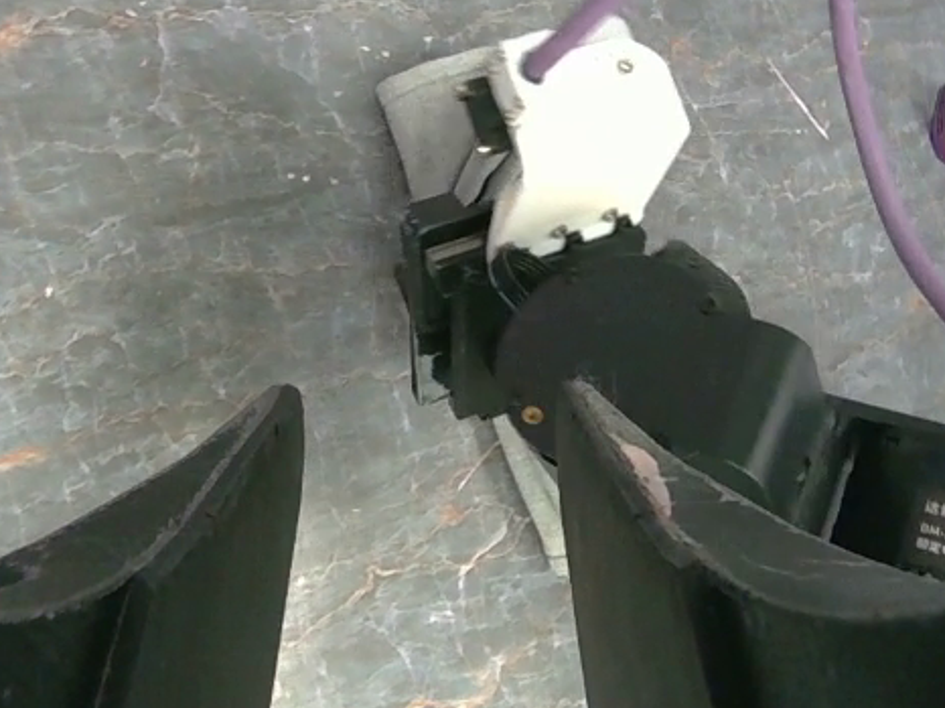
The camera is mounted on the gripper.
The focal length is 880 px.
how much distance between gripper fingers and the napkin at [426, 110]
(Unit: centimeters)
28.2 cm
